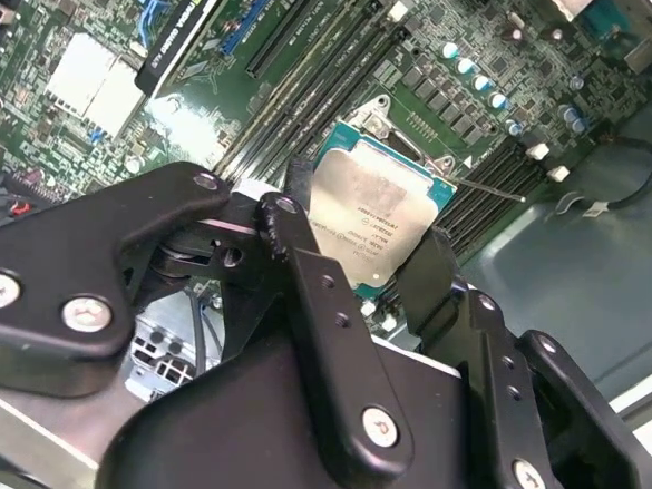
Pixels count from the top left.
Comparing the spot at pixel (523, 411) with the spot at pixel (460, 193), the object at greater depth is the spot at pixel (460, 193).
From where the picture was taken, the spot at pixel (632, 306) is about 19.2 centimetres away.
Measured from the camera, the farther of the spot at pixel (629, 370) and the spot at pixel (464, 262) is the spot at pixel (464, 262).
The distance from the spot at pixel (629, 439) to the spot at pixel (629, 370) is 9.9 centimetres.
The camera is separated from the spot at pixel (629, 439) by 9.1 centimetres.
